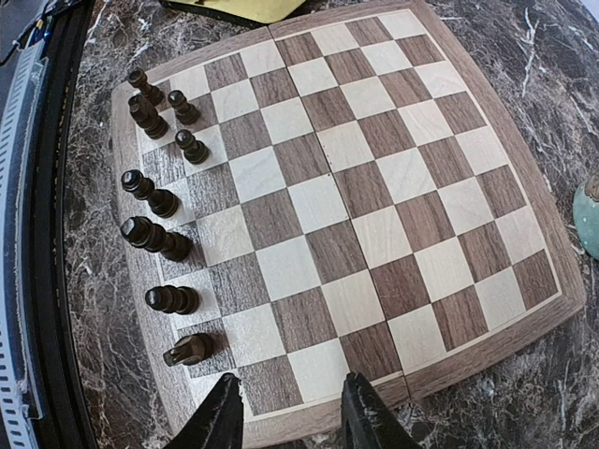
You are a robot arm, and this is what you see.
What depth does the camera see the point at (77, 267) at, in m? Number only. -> 0.22
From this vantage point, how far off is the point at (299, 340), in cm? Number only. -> 17
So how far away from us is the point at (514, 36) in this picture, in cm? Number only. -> 24
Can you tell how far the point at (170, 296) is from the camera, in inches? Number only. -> 6
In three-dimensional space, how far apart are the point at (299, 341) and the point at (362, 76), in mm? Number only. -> 179
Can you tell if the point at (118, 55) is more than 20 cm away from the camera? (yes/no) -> yes
